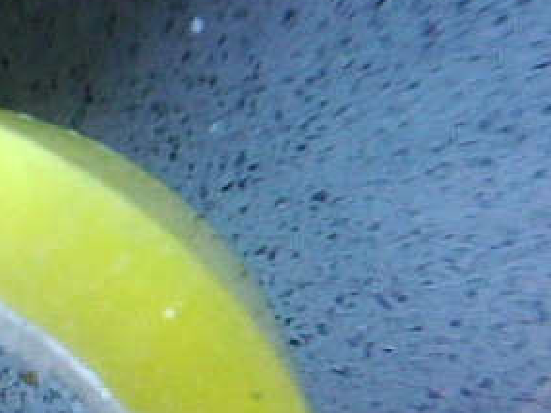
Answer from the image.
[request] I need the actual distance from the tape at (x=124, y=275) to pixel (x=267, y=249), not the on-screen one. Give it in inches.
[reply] 5.3
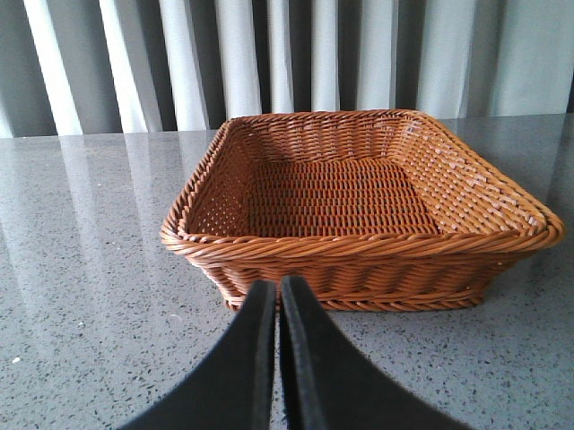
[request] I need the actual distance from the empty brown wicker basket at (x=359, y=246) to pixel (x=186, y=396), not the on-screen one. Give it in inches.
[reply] 7.6
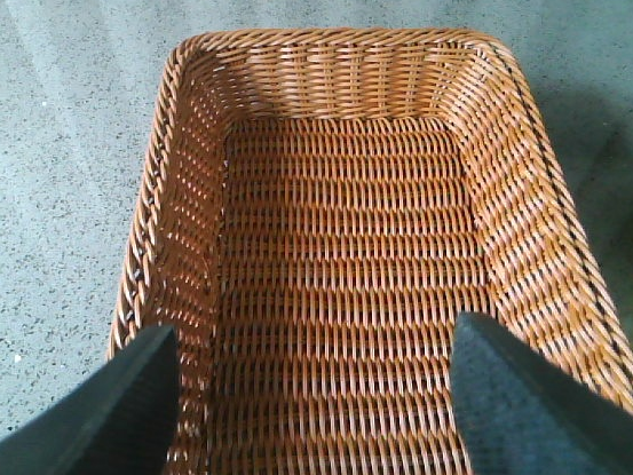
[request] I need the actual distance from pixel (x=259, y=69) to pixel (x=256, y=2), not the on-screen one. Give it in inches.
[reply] 6.5
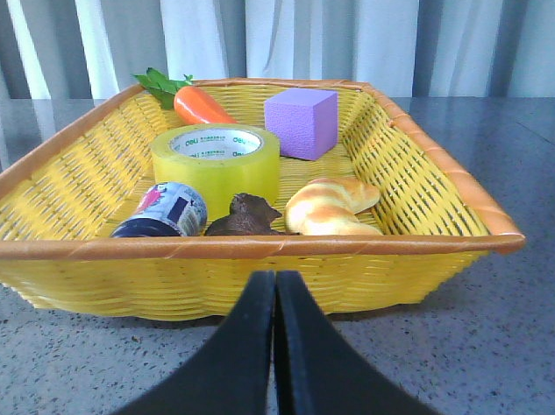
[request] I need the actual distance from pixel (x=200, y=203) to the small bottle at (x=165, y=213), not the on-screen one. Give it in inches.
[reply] 1.5
